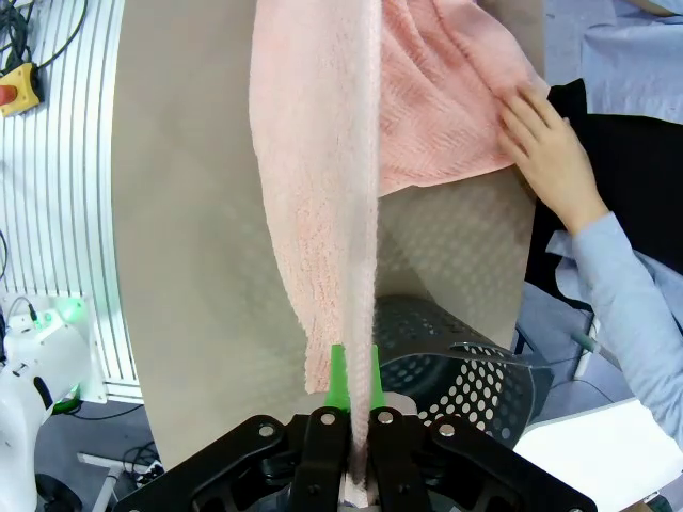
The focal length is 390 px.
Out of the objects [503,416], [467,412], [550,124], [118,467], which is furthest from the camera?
[118,467]

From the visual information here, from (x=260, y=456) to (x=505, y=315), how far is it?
553 mm

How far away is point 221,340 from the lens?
518 mm

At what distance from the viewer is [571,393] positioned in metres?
1.683

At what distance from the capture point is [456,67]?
17.83 inches

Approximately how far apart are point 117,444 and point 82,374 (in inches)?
53.73

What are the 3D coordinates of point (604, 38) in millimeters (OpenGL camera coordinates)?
(321, 276, -339)

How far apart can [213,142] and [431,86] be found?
0.927 feet

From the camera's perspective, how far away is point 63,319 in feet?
1.977

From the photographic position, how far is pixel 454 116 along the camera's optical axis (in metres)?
0.467

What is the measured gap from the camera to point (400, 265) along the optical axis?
0.520 metres

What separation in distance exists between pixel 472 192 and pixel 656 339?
30.9cm

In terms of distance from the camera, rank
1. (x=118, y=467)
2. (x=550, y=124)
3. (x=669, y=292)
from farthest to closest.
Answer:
(x=118, y=467) → (x=550, y=124) → (x=669, y=292)

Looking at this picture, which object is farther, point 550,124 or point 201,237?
point 201,237

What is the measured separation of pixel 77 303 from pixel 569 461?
1128 mm

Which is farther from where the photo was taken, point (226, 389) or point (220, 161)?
point (226, 389)

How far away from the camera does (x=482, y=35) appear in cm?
42.2

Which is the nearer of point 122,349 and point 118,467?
point 122,349

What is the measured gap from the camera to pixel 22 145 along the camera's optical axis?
0.521 m

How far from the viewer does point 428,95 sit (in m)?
0.454

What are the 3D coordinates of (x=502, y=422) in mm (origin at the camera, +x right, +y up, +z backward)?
(200, -202, -433)

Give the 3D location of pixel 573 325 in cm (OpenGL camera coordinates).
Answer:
(107.9, -29.5, -158.4)

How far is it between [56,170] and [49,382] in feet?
1.225
